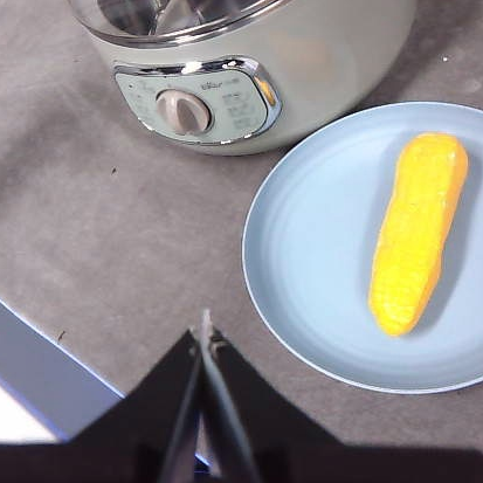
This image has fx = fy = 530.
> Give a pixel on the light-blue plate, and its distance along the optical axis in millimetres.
311,254, 364 mm
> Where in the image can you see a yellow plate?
Not in the image
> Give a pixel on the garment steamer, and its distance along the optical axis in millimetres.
Not found
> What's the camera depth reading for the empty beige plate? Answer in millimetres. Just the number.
No empty beige plate in this image
